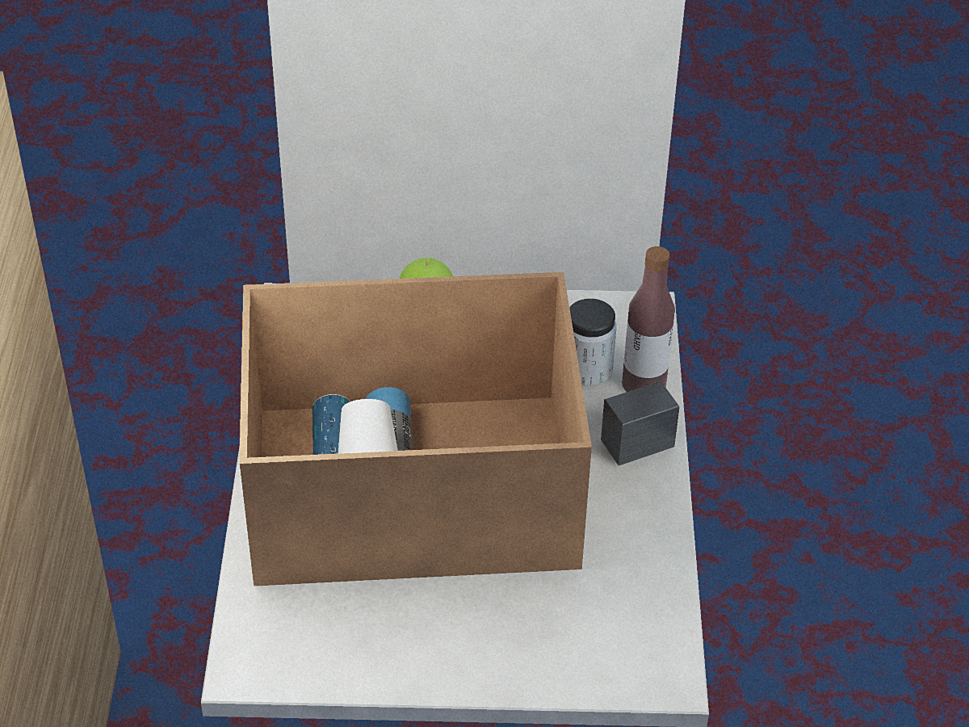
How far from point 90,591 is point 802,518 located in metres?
1.341

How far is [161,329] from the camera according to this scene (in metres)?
3.869

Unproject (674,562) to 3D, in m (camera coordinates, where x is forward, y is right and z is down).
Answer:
(2.296, 0.234, 0.245)

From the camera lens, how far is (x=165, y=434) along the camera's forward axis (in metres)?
3.658

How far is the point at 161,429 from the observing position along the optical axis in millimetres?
3669

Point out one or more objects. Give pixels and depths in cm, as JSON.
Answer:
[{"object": "bottle", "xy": [649, 325], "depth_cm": 240.1}, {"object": "block", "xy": [639, 422], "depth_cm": 236.6}]

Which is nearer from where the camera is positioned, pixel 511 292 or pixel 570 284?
pixel 511 292

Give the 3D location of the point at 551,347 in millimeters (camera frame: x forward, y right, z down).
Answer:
(2425, 86, -20)

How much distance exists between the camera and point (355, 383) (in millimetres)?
2443

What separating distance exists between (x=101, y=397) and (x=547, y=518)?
1736 millimetres

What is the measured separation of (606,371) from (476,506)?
1.272ft

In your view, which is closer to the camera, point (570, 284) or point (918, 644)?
point (570, 284)

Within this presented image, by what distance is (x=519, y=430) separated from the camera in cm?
244.6

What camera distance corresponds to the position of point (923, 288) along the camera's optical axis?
13.102 ft

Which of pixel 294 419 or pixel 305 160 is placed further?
pixel 305 160

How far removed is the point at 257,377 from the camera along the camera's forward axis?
2384mm

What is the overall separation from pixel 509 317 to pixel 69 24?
2.622m

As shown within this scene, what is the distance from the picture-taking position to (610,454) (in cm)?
242.1
